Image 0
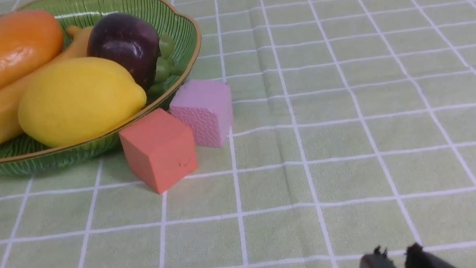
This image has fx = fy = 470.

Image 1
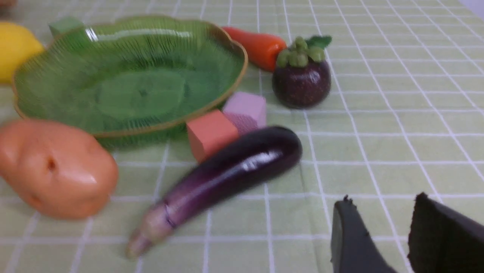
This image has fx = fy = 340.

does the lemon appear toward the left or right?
Left
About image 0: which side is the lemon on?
Left
